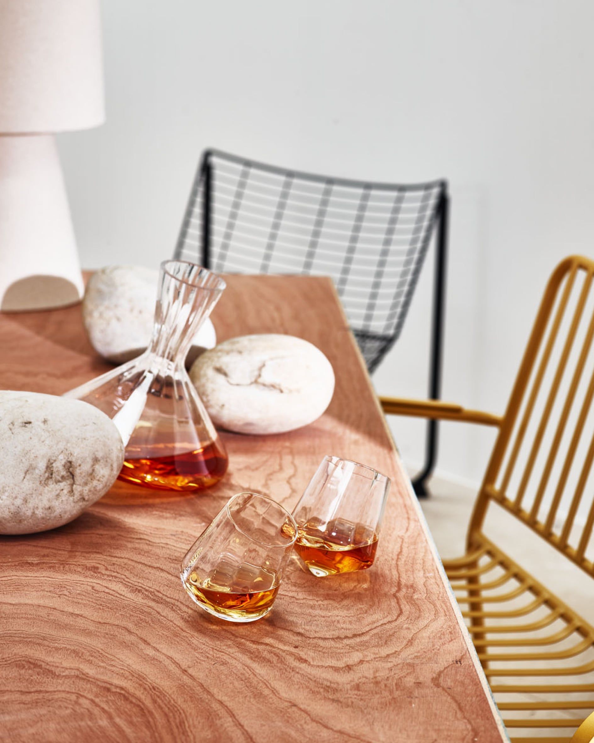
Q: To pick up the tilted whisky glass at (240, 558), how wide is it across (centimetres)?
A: 7.3
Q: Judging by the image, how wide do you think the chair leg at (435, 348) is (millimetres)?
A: 18
